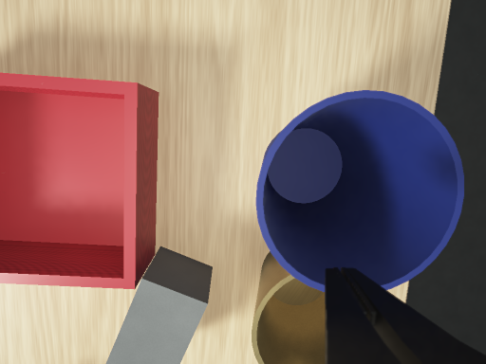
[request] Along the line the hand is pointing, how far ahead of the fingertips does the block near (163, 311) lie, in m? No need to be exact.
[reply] 0.08 m from the fingertips.
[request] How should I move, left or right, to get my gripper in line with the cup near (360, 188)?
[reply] Right, I think.
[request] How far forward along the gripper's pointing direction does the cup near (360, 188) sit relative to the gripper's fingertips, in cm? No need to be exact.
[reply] 11 cm in the pointing direction.
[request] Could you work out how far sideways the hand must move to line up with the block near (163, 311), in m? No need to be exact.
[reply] Close to 0.08 m to the left.
